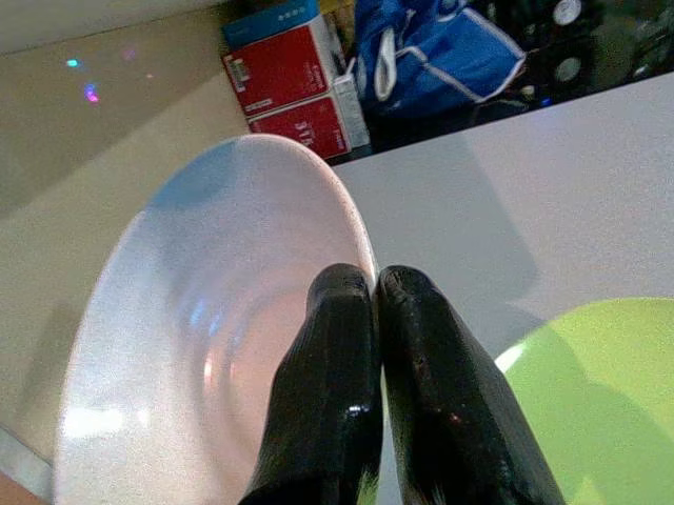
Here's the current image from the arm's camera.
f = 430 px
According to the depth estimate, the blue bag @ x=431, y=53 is 26.8 inches from the camera.
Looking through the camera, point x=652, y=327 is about 9.6 inches away.
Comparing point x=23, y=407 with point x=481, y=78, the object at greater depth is point x=481, y=78.
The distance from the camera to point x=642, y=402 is 8.5 inches.
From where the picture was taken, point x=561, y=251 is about 13.4 inches away.
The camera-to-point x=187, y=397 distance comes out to 7.4 inches.
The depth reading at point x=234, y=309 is 7.5 inches.
